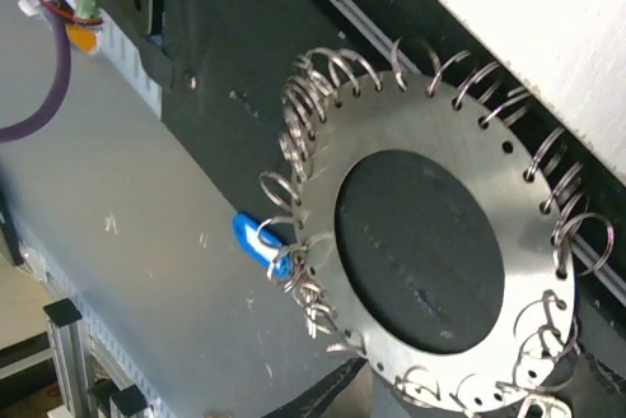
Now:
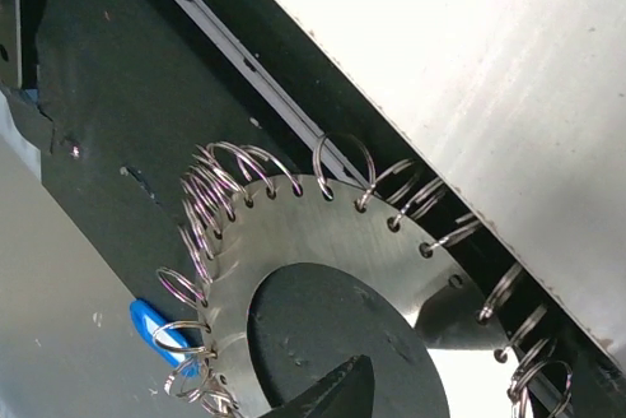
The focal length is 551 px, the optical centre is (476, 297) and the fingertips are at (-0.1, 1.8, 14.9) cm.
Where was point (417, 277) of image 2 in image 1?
[476, 148]
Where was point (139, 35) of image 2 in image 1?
out of view
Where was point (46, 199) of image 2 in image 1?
[165, 134]
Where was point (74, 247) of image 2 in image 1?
[186, 175]
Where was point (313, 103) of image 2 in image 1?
[387, 20]
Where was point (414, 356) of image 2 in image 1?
[474, 225]
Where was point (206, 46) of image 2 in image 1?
out of view
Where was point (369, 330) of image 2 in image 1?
[436, 207]
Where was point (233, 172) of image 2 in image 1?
[327, 76]
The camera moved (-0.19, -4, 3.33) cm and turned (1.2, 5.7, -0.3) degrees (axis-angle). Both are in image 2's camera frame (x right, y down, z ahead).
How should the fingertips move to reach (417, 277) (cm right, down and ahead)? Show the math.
Match in image 1: (476, 148)
Lens distortion: small
Corrected for the turn = (476, 148) rotated by (-1.2, -5.7, 0.3) degrees = (422, 159)
Shift in y = 159 - 277 = -118 px
Pixels from centre = 159 - 297 = -138 px
Depth = (focal length × move down - pixels from centre × move ahead) / shift = (551 × (-4) - (-138) × 3.33) / (-118) = (-2204 - (-459.54)) / (-118) = -1744.46 / (-118) = 14.8 cm
Right of the camera = (x - centre x) × depth / focal length = (417 - 476) × 14.8 / 551 = -1.6 cm
Down from the camera = (y - centre y) × depth / focal length = (277 - 297) × 14.8 / 551 = -0.5 cm
From the fingertips = (right, down, depth) - fingertips = (-1.6, -0.5, 14.8) - (-0.1, 1.8, 14.9) = (-1.5, -2.3, -0.1) cm
Between the fingers? no
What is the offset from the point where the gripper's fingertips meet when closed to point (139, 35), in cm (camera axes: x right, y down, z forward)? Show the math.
Match in image 1: out of view, so can't triangulate
Depth ≈ 17.3 cm
Right of the camera ≈ -10.7 cm
Down from the camera ≈ -8.4 cm
From the fingertips = (right, down, depth) - fingertips = (-10.7, -8.4, 17.3) - (-0.1, 1.8, 14.9) = (-10.6, -10.2, 2.4) cm
Between the fingers? no
